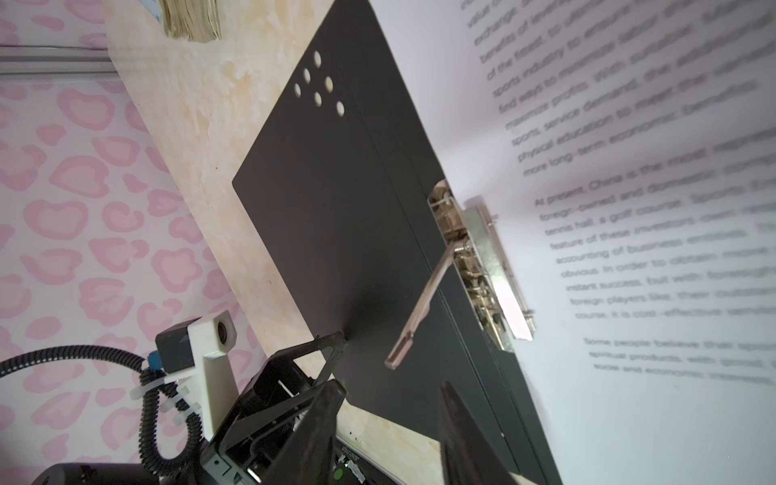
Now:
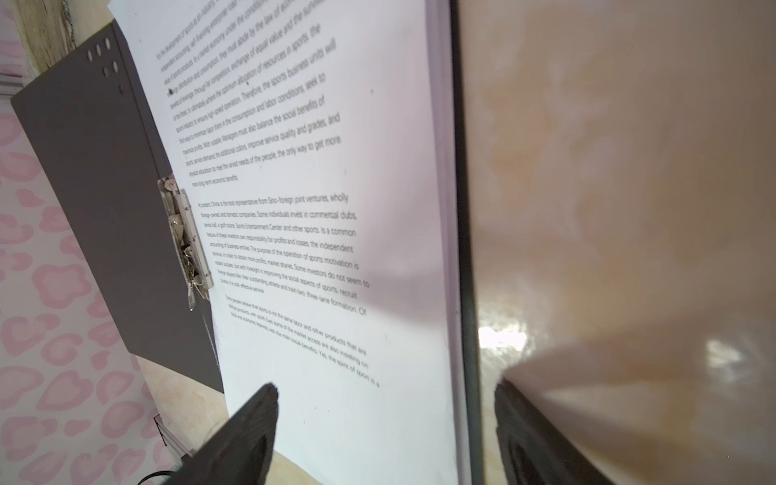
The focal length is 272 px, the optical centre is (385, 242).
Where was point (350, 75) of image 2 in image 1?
out of view
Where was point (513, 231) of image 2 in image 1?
out of view
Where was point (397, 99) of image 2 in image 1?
out of view
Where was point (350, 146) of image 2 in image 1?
out of view
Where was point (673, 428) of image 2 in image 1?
out of view
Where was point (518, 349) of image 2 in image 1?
out of view
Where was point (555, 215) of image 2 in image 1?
out of view
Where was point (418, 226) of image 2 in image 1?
out of view
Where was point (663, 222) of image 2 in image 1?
out of view
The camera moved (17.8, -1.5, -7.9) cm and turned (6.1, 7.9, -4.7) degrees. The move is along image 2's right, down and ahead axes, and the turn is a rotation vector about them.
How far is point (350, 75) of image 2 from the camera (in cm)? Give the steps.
In image 1: out of view, so can't triangulate
Estimated depth ≈ 9.0 cm
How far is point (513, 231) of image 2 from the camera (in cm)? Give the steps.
In image 1: out of view, so can't triangulate
Estimated depth ≈ 7.8 cm
